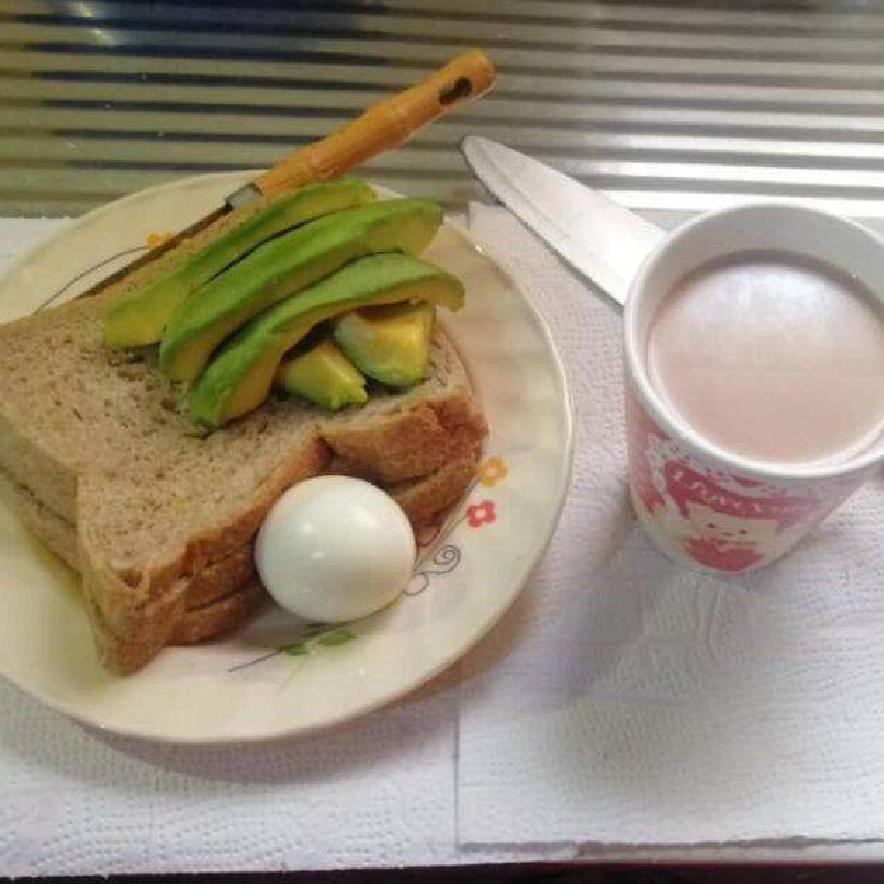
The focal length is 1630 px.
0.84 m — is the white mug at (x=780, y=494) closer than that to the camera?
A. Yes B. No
A

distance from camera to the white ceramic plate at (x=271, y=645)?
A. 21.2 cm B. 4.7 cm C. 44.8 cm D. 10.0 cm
C

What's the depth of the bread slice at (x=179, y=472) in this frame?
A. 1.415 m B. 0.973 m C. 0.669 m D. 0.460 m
D

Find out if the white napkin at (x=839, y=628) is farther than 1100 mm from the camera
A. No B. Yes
A

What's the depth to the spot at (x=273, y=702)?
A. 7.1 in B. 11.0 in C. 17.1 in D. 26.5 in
C

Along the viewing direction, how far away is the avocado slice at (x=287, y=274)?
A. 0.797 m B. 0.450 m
B

